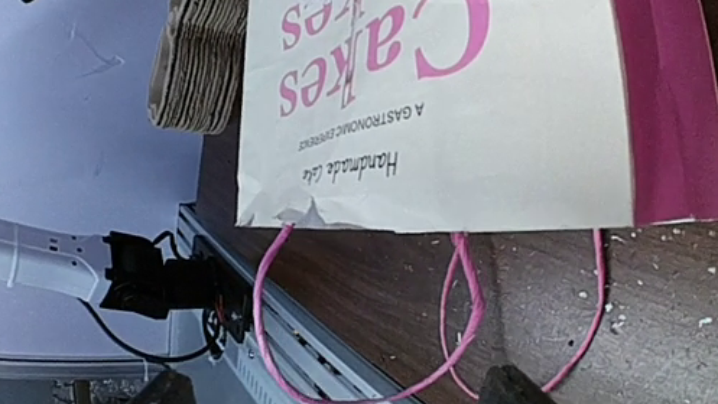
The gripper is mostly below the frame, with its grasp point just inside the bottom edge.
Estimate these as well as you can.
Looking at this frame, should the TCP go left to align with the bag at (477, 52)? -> no
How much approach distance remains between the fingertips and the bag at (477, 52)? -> 0.064 meters
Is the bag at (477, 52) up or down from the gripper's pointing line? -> up
